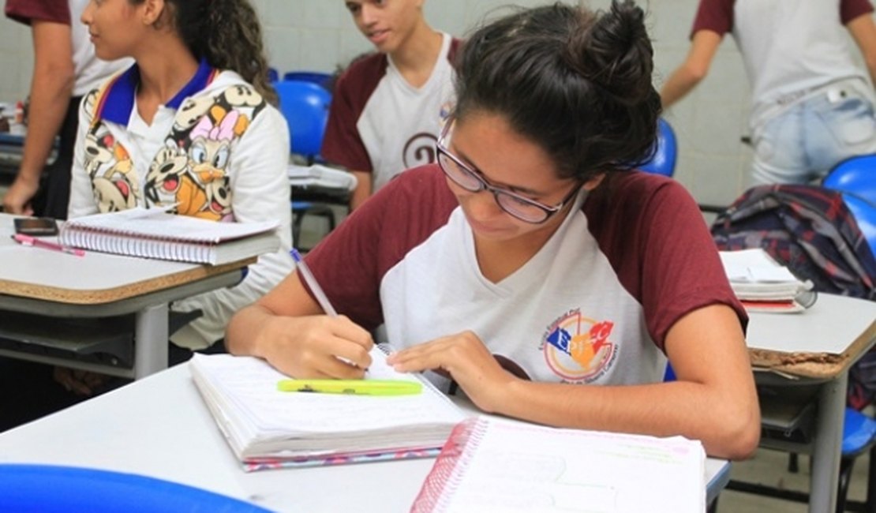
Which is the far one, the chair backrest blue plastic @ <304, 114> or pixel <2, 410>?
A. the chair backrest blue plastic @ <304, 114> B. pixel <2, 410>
A

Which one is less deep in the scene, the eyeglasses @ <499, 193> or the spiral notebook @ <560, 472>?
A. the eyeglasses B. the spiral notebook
B

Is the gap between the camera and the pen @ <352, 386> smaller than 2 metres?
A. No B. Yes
B

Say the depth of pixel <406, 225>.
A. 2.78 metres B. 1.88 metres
B

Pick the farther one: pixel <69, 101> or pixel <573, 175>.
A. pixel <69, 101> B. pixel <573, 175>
A

